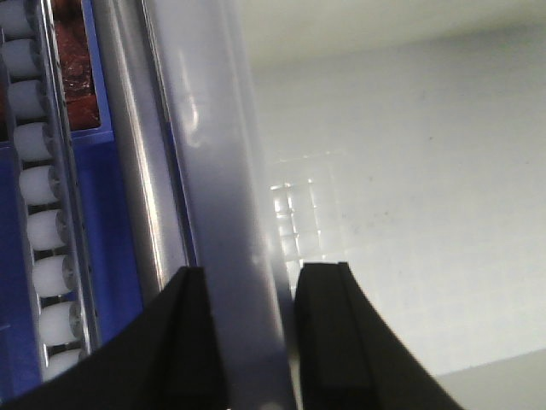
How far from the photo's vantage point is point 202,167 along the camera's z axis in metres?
0.085

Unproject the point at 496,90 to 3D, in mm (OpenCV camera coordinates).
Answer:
(178, -73, 320)

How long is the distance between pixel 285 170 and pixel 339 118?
5.7 centimetres

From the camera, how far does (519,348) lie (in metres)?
0.313

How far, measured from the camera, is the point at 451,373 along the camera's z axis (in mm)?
315

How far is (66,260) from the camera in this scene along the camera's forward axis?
31.0cm

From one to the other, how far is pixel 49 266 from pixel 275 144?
18.7cm

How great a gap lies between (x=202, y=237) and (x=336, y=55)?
268 millimetres

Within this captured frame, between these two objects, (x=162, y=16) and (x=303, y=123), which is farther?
(x=303, y=123)

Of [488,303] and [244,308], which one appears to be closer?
[244,308]

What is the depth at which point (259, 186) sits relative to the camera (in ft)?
0.294

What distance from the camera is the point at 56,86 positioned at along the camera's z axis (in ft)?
1.114

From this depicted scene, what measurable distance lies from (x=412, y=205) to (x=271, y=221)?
9.22 inches

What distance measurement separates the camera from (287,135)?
30.8 centimetres

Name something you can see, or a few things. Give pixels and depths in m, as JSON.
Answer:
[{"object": "rollers", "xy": [35, 184], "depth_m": 0.314}]

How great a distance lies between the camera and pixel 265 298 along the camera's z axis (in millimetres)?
85

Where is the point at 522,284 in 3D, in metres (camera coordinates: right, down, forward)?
(0.204, 0.076, 0.329)
